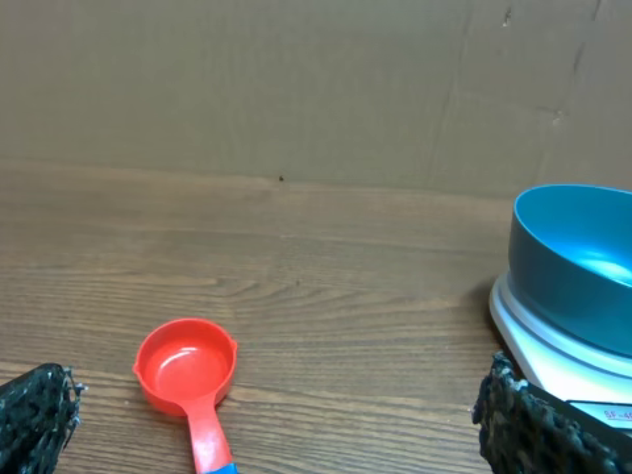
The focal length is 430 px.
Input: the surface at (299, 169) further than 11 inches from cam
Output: yep
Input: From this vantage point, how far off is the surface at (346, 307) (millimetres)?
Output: 379 millimetres
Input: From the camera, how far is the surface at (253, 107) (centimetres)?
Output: 56.5 centimetres
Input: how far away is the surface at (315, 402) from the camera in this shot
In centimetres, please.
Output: 29.0 centimetres
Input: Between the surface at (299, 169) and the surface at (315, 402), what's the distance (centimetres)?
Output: 38.1 centimetres
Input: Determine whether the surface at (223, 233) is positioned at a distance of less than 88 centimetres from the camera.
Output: yep
